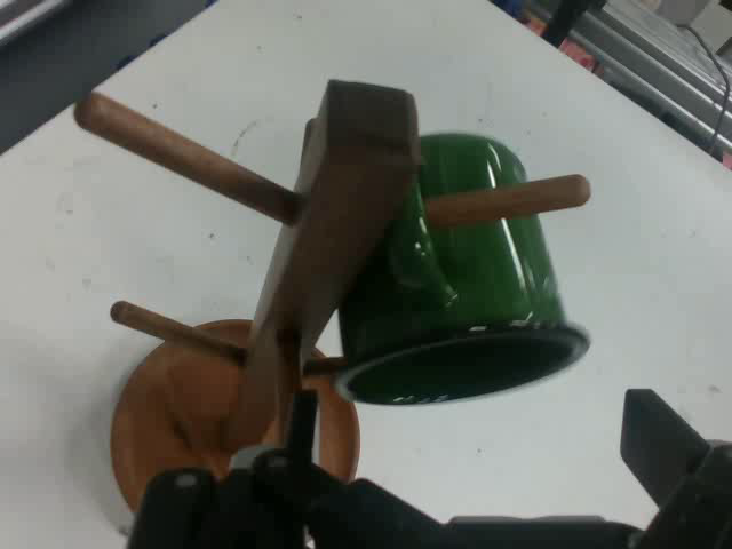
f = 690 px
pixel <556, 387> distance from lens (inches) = 20.3
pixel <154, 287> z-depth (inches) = 18.5
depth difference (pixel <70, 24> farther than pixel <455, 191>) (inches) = 17.0
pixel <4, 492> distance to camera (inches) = 15.4
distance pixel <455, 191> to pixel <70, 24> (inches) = 22.3
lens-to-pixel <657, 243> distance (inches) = 23.9
